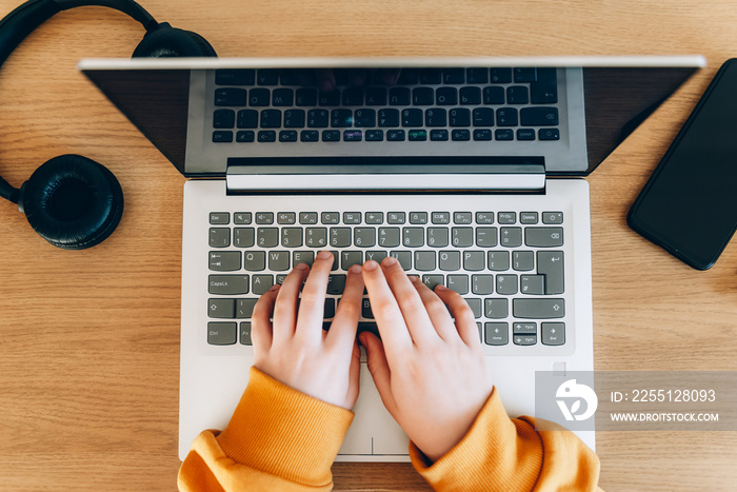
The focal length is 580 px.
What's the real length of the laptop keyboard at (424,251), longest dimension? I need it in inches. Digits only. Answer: 10.2
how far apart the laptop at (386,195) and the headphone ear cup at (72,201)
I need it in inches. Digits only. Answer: 9.3
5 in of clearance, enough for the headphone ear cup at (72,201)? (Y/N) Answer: Y
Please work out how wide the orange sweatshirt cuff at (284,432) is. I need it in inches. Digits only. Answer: 3.0
